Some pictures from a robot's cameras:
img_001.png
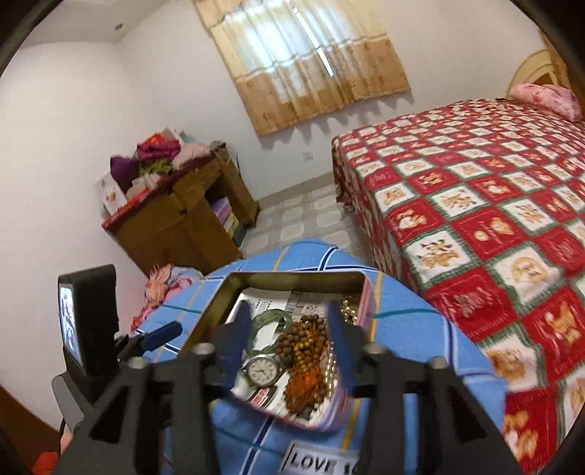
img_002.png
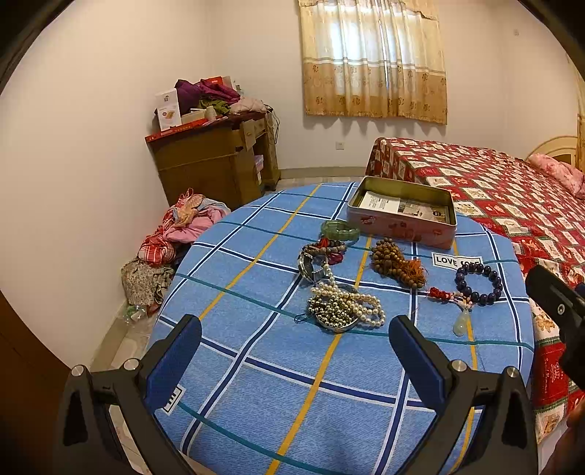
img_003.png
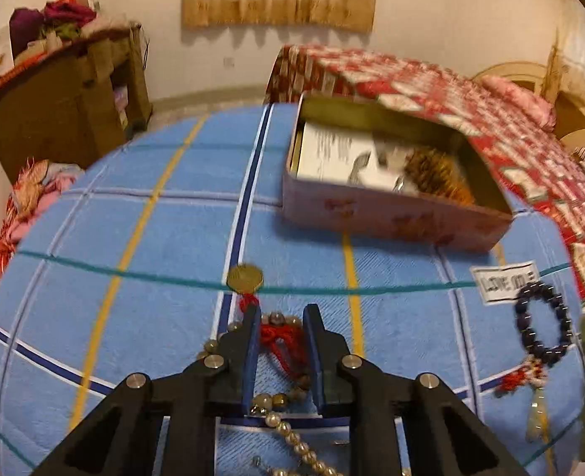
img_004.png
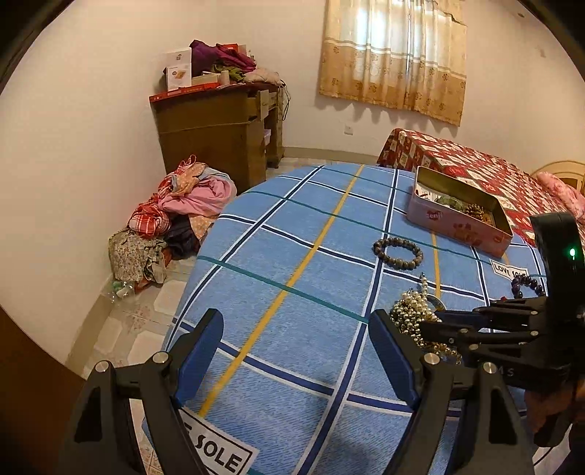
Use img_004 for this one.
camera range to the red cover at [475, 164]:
75.6 cm
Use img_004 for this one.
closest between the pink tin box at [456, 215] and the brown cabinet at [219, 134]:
the pink tin box
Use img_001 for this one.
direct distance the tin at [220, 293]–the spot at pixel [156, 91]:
235.2 cm
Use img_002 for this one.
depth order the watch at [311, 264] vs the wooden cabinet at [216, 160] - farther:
the wooden cabinet
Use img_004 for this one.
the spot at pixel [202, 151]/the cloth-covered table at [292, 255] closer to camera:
the cloth-covered table at [292, 255]
